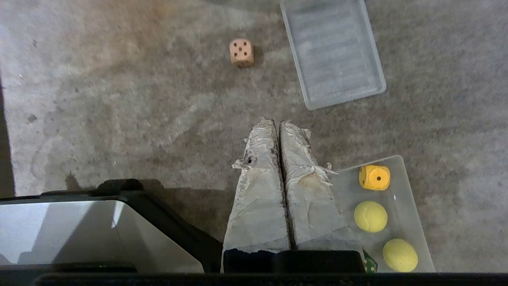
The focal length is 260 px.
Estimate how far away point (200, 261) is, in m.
0.380
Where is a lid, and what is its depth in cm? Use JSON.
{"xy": [333, 52], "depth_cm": 58.9}
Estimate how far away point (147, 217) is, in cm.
37.2
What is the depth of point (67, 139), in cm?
64.1
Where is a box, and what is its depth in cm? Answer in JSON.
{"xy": [401, 186], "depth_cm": 53.0}
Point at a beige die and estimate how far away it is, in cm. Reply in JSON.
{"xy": [241, 52], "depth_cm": 55.9}
